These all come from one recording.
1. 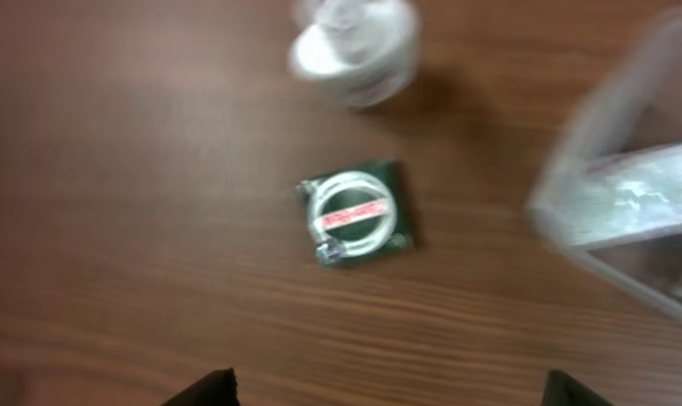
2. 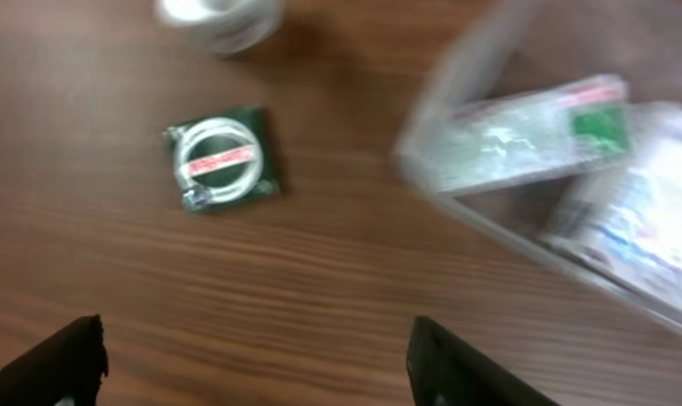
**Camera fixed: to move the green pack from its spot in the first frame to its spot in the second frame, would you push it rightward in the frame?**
no

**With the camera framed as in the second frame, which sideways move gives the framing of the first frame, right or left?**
left

